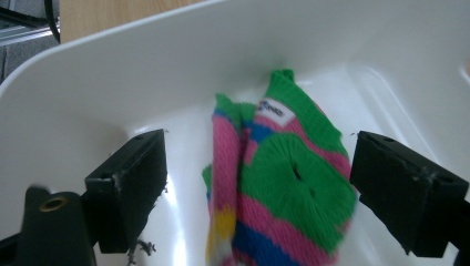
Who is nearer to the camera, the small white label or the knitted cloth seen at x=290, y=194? the knitted cloth
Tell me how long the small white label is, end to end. roughly 0.025 metres
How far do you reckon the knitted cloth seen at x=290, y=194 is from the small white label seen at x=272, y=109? roughly 0.062 metres
